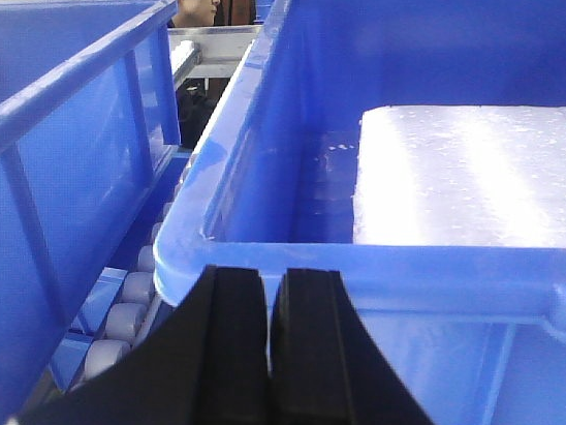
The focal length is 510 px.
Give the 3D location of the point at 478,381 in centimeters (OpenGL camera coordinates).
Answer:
(7.1, -6.1, -19.4)

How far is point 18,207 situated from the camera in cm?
28.9

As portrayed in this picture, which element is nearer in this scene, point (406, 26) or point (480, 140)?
point (480, 140)

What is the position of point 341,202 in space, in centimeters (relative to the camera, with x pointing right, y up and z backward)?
(5.5, 1.0, -48.5)

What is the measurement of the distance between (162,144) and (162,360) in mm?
498

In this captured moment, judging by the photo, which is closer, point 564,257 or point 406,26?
point 564,257

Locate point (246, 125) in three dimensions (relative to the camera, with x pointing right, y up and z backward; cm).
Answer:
(-1.8, 4.3, -24.9)

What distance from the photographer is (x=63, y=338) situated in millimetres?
375

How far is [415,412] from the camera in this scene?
7.5 cm

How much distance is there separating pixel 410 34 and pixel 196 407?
54.1 centimetres

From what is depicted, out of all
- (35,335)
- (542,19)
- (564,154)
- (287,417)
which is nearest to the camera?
(287,417)

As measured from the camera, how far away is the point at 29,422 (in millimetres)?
63

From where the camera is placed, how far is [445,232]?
1.056 ft

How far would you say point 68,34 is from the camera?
1.712 ft

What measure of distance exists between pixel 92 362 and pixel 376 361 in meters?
0.315

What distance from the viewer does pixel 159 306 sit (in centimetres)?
42.0

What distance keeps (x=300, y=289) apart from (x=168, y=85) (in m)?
0.480

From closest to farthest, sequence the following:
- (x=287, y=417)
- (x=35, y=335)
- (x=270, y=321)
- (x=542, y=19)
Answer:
1. (x=287, y=417)
2. (x=270, y=321)
3. (x=35, y=335)
4. (x=542, y=19)

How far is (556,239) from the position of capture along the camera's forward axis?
31.0 centimetres

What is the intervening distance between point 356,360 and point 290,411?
1.6 centimetres

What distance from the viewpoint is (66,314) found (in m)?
0.350

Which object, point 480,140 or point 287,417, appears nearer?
point 287,417
